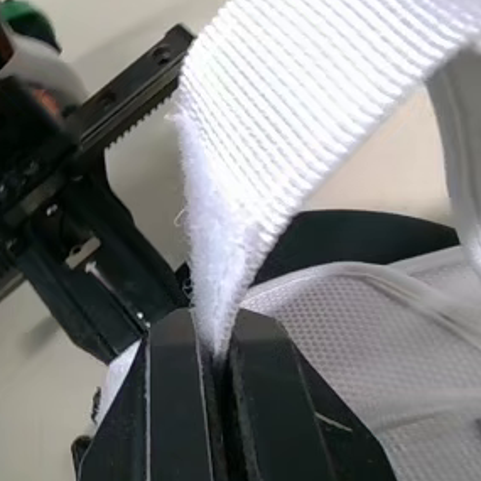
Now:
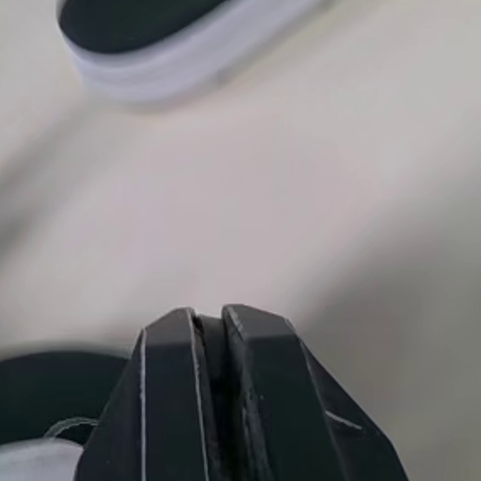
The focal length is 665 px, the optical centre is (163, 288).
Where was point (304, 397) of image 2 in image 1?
on the gripper
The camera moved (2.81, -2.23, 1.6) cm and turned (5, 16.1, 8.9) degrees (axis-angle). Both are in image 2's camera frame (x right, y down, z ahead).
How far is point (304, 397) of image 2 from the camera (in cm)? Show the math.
Match in image 1: it moves with the camera, so can't triangulate
Depth ~ 7.1 cm
